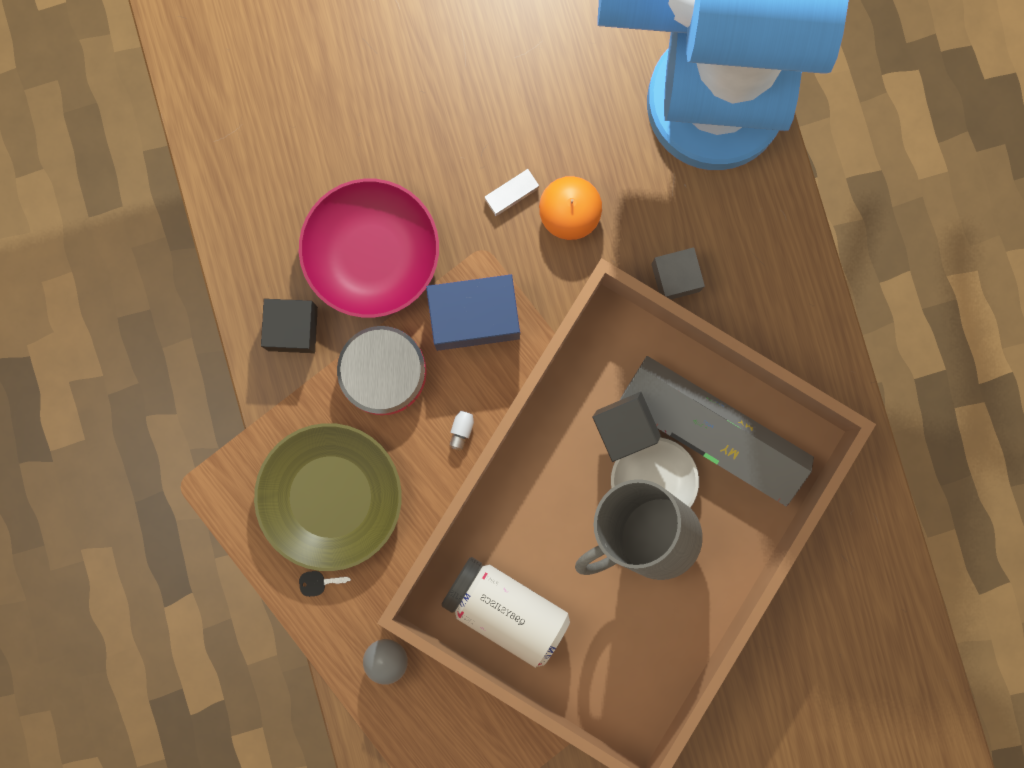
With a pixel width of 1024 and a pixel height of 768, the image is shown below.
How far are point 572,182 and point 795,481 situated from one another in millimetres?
356

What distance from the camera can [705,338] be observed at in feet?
4.870

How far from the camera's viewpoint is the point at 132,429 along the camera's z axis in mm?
2467

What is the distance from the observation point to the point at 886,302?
2.483 meters

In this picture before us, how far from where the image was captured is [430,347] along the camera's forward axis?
1532 millimetres

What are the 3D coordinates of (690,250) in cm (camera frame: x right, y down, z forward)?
(17.2, -12.9, 150.1)

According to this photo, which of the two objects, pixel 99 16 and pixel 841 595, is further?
pixel 99 16

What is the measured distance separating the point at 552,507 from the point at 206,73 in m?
0.554

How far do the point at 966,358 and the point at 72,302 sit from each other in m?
1.429

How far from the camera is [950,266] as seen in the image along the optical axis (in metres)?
2.488

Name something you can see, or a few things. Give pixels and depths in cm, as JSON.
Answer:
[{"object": "bowl", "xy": [368, 248], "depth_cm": 153.7}, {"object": "plate", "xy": [327, 497], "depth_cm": 151.6}]

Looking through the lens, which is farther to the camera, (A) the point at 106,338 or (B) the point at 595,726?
(A) the point at 106,338

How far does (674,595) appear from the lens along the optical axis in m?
1.510

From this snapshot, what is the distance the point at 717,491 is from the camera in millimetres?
1518

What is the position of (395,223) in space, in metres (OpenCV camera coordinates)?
(-0.115, -0.159, 1.538)

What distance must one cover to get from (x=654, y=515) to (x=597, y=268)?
242mm

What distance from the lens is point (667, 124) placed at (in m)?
1.515

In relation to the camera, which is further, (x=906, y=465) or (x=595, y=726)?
(x=906, y=465)
